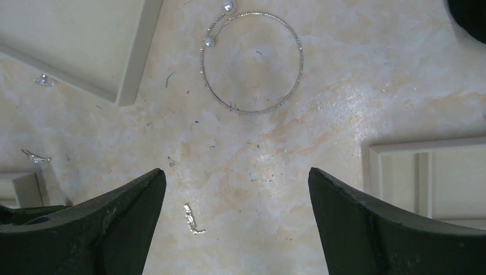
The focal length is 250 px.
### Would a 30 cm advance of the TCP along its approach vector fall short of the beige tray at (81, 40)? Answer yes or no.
No.

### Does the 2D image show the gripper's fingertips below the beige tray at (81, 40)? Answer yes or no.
Yes.

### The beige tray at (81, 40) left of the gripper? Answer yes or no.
Yes.

